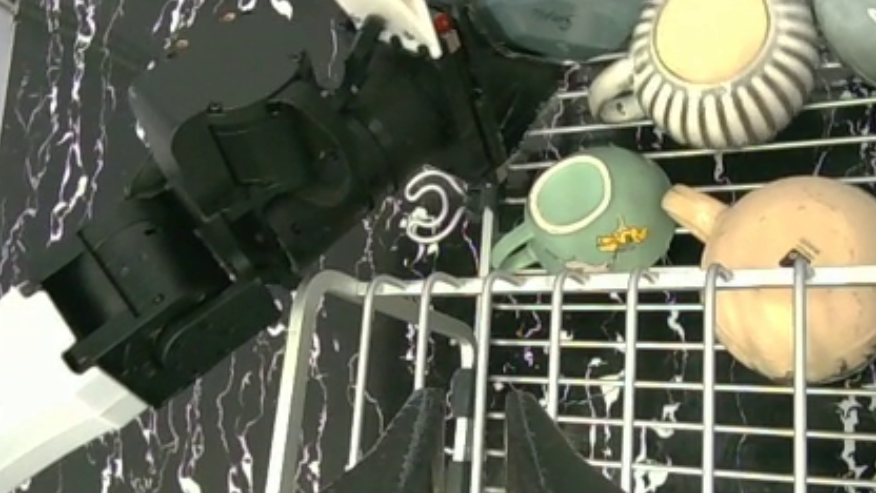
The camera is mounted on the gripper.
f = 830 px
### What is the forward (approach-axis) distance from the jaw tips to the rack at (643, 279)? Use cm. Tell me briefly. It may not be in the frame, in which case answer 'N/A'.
Looks like 13.9 cm.

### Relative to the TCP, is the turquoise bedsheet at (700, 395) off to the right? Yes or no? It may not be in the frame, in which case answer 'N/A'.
N/A

